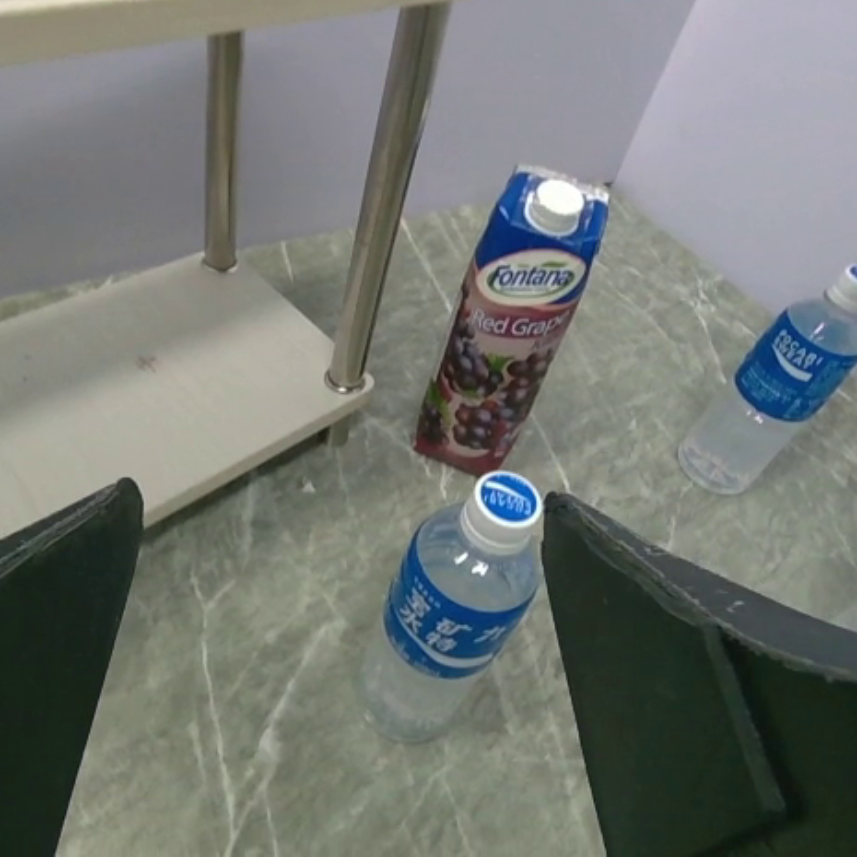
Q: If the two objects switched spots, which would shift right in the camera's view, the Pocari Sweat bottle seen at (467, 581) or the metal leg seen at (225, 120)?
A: The metal leg
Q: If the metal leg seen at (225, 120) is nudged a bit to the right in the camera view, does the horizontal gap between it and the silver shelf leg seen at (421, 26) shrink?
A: Yes
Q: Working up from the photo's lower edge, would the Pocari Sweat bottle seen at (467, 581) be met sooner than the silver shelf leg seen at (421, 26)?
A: Yes
